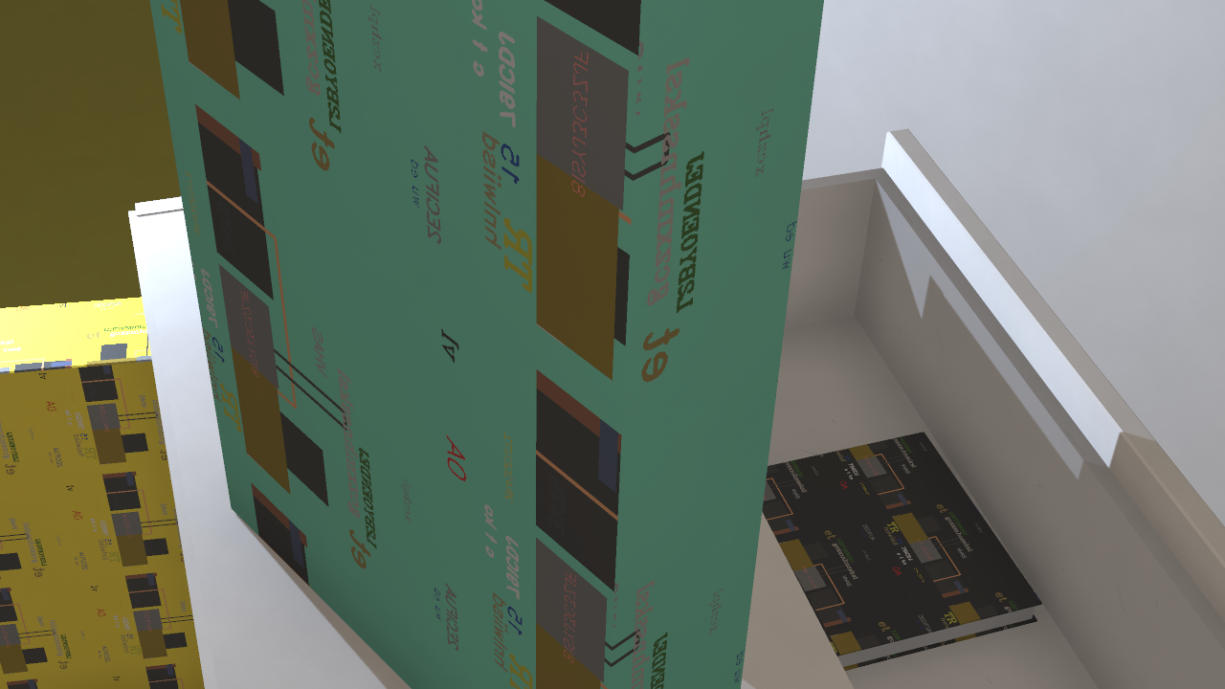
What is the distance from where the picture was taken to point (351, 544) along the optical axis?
56.1 centimetres

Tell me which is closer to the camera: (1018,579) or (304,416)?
(304,416)

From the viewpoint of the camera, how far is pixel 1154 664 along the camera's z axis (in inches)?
27.23

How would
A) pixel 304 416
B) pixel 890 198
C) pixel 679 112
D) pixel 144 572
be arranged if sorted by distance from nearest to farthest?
pixel 679 112, pixel 304 416, pixel 890 198, pixel 144 572

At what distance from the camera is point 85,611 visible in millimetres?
978

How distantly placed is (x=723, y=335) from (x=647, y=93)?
0.084 metres

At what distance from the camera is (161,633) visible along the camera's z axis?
1001mm

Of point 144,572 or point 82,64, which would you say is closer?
point 144,572

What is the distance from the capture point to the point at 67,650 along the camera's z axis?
997 mm

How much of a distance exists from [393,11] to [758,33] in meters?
0.092

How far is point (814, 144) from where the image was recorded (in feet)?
4.120

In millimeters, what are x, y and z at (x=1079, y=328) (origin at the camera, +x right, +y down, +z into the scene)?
(311, -11, 1146)

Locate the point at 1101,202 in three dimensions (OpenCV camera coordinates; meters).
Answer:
(0.309, -0.090, 1.087)

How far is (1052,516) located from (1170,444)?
0.417 metres

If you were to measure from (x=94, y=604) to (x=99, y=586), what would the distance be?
0.015 metres

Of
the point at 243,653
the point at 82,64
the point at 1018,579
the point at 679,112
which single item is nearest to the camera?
the point at 679,112

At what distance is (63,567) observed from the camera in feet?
3.130

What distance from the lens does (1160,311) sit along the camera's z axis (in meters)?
1.090

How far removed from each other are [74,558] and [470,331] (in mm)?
588

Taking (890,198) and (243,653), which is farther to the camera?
(890,198)

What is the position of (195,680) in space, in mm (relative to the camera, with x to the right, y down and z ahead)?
(-250, 202, 1032)

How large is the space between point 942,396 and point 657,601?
1.362 feet

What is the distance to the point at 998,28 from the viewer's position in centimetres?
108.6
